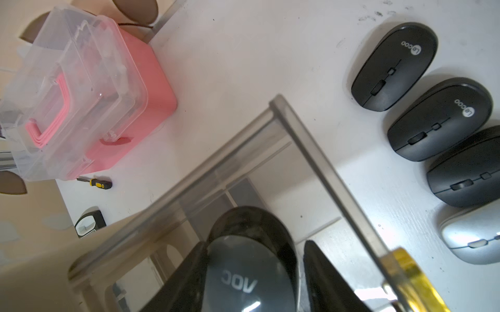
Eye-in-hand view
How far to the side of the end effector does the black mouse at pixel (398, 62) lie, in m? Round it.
0.16 meters to the right
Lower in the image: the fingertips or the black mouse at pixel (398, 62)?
the fingertips
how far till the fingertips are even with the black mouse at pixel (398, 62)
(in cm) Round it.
15 centimeters
